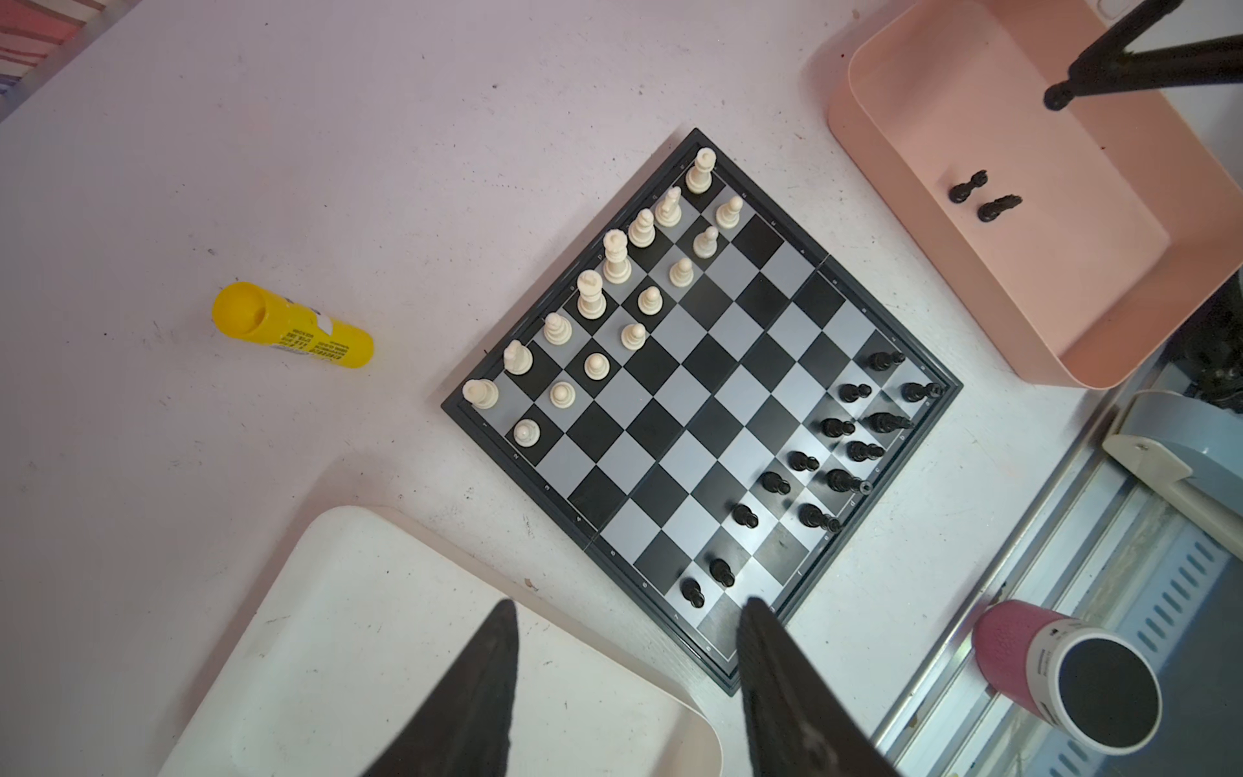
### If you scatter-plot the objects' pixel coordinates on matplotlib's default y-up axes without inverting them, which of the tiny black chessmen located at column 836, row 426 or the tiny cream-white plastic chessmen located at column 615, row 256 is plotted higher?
the tiny black chessmen

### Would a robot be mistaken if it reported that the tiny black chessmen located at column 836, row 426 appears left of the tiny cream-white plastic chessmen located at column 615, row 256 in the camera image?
yes

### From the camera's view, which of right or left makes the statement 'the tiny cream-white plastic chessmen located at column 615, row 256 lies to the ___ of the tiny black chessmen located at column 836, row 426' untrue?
right

